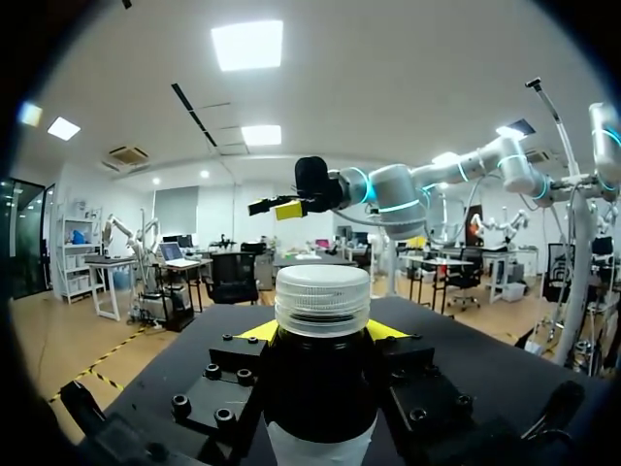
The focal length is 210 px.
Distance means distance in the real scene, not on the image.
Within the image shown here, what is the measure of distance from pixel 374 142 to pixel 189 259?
9.653ft

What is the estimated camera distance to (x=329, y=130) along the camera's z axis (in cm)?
249.0

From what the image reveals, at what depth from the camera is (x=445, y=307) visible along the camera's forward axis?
261.5 cm

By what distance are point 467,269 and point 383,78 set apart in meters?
2.87

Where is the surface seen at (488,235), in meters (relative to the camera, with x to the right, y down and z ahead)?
(3.707, -0.076, 3.290)

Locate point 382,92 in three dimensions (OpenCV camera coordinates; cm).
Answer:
(67.8, -149.5, 163.5)

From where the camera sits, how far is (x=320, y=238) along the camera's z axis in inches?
171.02

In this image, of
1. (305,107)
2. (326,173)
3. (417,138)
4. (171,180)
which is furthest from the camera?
(171,180)

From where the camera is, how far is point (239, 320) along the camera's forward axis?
501 millimetres

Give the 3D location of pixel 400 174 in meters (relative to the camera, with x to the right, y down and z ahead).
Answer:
(0.183, -0.141, 0.408)

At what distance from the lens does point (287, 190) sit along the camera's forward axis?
167.82 inches

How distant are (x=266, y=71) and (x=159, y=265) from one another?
6.740 ft

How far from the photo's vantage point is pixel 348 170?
0.46 metres

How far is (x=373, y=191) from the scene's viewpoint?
460mm

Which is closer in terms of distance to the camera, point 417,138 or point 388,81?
point 388,81

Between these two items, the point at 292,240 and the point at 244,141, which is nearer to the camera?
the point at 244,141

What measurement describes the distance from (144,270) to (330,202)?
2.51m

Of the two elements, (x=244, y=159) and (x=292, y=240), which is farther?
(x=292, y=240)

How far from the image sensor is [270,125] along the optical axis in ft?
7.43

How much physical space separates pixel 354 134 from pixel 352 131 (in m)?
0.10

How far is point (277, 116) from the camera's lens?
210.5cm

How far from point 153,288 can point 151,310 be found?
0.919 ft

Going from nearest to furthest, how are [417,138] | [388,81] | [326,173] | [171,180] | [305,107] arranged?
1. [326,173]
2. [388,81]
3. [305,107]
4. [417,138]
5. [171,180]
